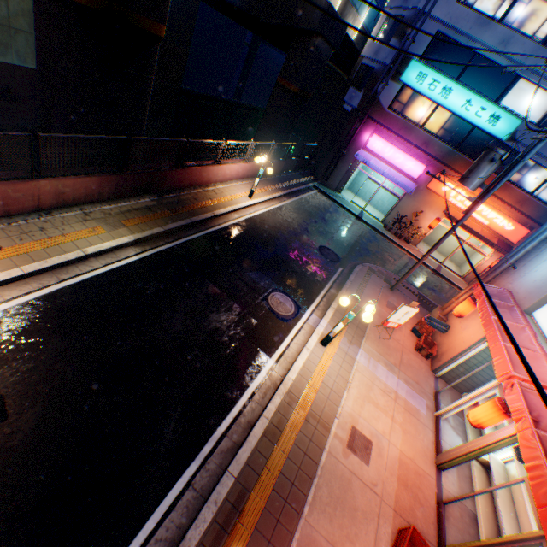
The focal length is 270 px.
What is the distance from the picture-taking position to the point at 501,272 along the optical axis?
11.2 m

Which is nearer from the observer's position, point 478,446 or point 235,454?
point 235,454

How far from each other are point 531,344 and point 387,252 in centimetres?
1242

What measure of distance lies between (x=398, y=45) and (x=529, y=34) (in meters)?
6.92

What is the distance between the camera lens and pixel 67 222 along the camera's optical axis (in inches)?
312

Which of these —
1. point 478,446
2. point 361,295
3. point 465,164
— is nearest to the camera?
point 478,446

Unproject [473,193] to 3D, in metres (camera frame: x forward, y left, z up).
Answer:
(19.34, -14.11, 5.65)

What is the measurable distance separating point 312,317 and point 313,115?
47.3 meters

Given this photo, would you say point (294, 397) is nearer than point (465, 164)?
Yes

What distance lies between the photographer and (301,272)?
39.7 feet

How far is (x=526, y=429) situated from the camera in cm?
482

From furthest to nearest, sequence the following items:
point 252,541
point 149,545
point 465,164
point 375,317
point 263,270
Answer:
point 465,164 > point 375,317 > point 263,270 > point 252,541 > point 149,545

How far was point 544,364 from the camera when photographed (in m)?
6.32

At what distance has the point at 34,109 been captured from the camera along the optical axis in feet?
50.6

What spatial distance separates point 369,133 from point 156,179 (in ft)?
55.0

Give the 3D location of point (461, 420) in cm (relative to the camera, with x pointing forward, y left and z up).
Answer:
(945, -651, -507)

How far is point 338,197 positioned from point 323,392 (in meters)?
18.2

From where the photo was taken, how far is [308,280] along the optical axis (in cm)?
1184

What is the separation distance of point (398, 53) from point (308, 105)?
3177cm

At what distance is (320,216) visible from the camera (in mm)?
18078

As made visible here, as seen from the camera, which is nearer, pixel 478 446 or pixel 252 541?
pixel 252 541

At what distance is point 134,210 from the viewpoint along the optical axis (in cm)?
966

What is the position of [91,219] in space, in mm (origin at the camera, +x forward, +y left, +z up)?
(8445, 5608, 1676)
